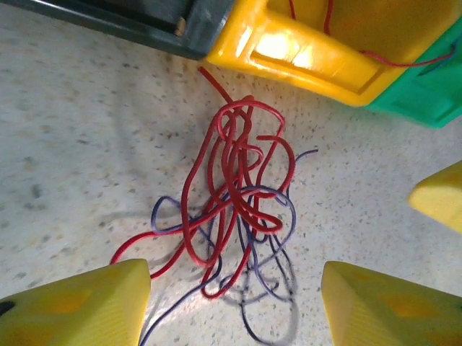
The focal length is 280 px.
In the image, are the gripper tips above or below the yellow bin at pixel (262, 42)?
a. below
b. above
a

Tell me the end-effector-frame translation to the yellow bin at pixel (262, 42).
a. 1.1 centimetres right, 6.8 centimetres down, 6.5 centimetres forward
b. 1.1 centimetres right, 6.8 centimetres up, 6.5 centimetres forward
b

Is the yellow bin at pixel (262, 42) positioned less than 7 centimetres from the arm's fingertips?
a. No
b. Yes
a

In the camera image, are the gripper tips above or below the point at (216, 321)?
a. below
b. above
b

